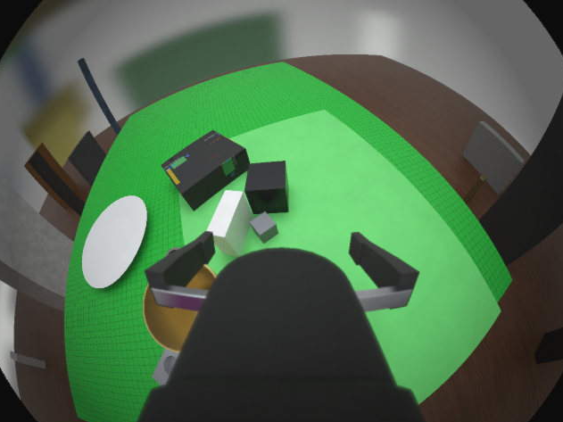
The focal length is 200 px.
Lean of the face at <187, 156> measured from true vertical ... 90 degrees
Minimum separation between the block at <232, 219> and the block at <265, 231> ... 8 millimetres
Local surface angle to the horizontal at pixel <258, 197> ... 90 degrees
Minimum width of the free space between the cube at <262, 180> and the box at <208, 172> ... 48 millimetres
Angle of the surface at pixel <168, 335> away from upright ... 1 degree
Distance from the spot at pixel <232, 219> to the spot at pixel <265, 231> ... 48 millimetres
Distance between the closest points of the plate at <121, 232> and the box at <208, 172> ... 74 millimetres
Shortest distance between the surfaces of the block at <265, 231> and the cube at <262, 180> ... 15 millimetres
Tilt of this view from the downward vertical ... 36 degrees
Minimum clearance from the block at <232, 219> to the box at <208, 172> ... 69 millimetres
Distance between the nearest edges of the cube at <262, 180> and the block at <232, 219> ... 5 millimetres
